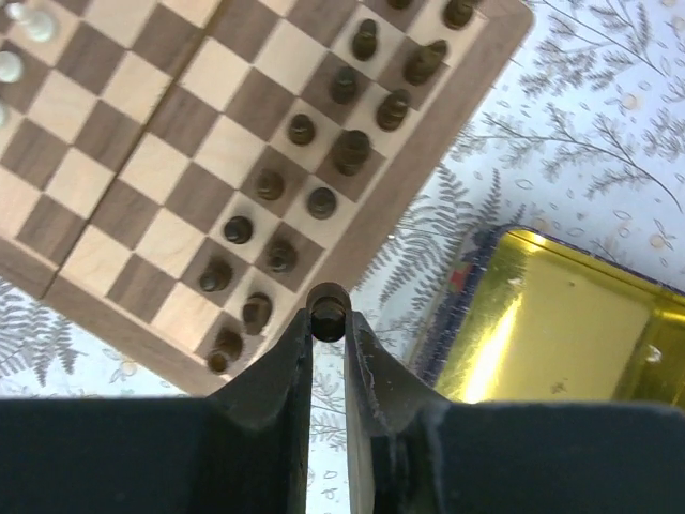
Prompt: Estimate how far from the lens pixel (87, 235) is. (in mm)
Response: approximately 255 millimeters

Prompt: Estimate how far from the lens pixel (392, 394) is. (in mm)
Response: approximately 78 millimeters

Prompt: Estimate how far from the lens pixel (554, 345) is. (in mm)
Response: approximately 295 millimeters

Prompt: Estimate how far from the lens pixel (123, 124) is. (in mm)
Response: approximately 252 millimeters

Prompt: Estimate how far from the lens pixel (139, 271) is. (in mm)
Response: approximately 258 millimeters

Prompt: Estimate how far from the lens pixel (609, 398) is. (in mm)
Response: approximately 300 millimeters

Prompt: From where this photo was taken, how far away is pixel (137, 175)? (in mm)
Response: approximately 254 millimeters

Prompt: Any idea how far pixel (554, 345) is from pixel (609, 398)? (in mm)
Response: approximately 52 millimeters

